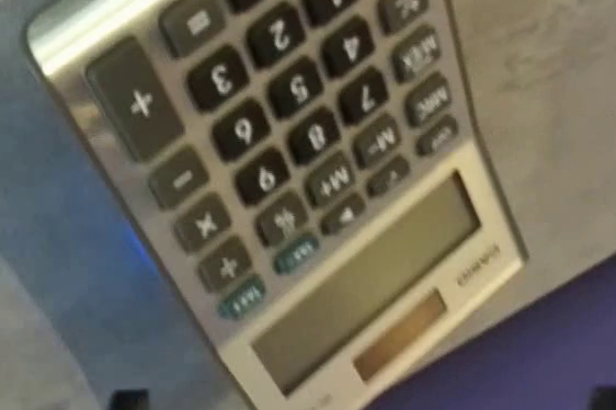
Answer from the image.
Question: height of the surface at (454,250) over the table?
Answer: 1.3 inches

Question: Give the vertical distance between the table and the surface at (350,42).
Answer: 1.0 inches

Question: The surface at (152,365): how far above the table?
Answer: 0.0 inches

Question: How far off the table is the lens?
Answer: 7.3 inches

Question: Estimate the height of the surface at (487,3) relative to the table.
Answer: 0.0 inches

